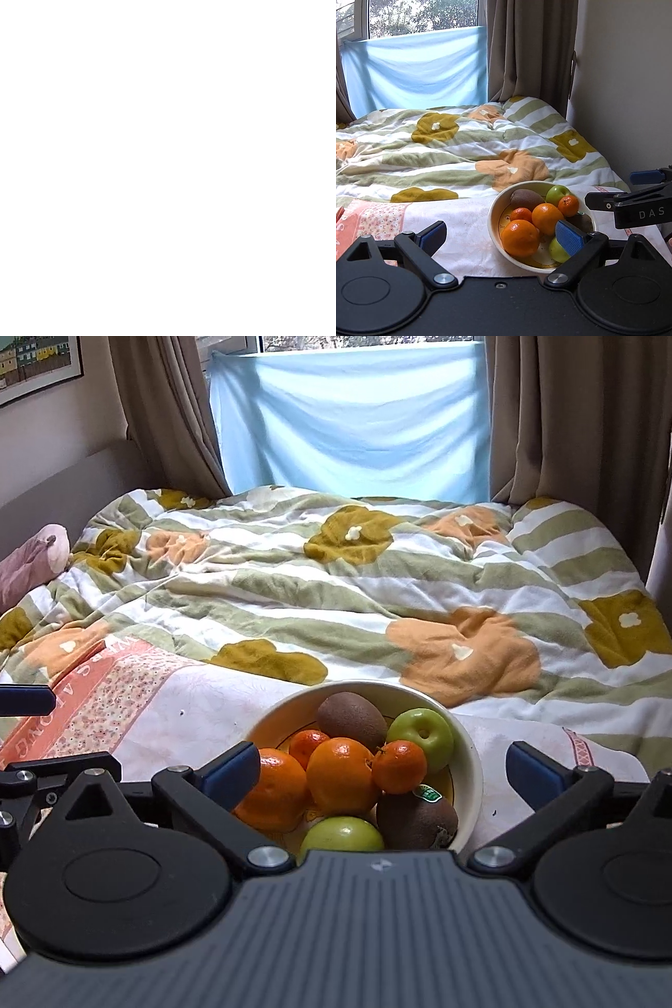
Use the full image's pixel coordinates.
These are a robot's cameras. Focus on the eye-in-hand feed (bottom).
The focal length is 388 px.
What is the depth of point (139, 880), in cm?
4.3
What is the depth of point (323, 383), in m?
1.213
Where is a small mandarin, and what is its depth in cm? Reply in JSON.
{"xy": [399, 766], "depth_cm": 24.3}
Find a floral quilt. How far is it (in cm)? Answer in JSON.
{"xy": [353, 584], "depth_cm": 85.3}
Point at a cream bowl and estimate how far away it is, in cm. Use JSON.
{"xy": [470, 749], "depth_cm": 28.6}
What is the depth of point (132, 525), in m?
1.149
